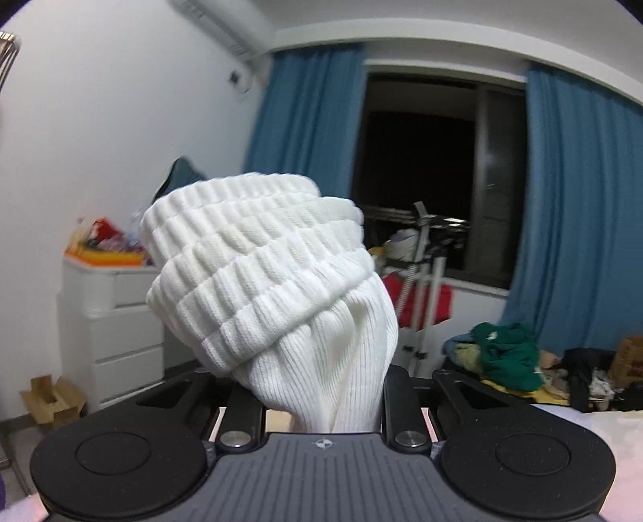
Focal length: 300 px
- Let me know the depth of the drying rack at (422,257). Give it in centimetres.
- 125.1 centimetres
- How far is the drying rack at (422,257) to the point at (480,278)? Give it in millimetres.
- 675 millimetres
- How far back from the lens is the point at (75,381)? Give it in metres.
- 0.938 metres
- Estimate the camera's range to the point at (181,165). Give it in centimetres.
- 154.1 centimetres
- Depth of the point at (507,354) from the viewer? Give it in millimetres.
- 1178 millimetres
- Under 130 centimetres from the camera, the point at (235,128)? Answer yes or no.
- no
